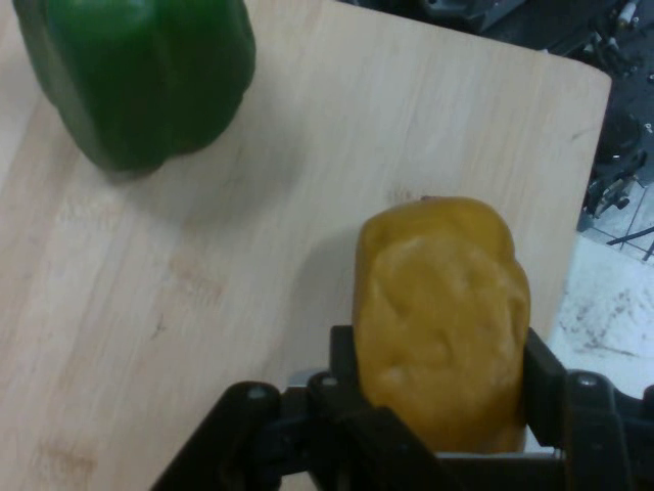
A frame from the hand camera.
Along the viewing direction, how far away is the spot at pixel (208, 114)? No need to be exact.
approximately 21cm

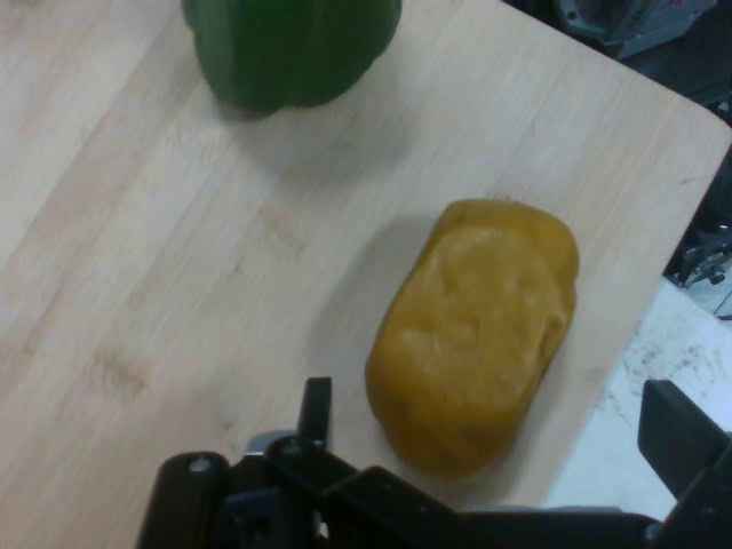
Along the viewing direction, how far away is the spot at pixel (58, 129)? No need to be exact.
approximately 27cm

